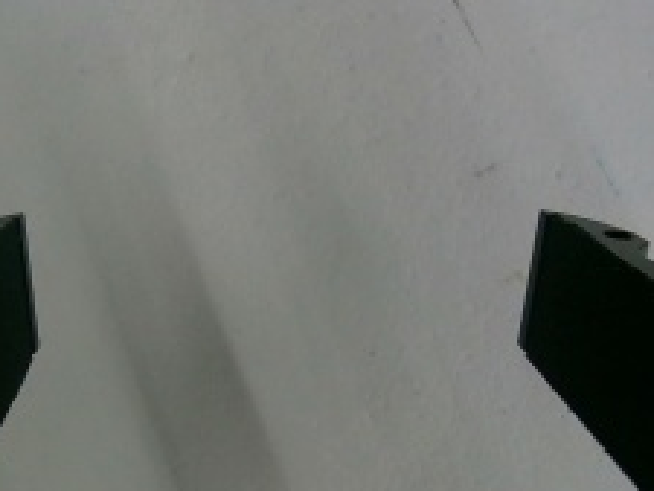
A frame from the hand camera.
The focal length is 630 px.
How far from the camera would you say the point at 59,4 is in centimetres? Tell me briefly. Looks like 15.1 centimetres.
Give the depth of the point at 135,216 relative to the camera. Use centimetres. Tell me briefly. Looks like 15.1 centimetres.
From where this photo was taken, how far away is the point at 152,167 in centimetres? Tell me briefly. Estimated at 15.3 centimetres.
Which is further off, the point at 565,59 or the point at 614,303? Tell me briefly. The point at 565,59 is further away.
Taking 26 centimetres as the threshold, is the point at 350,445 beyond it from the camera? no
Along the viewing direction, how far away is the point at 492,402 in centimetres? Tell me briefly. About 16.4 centimetres.
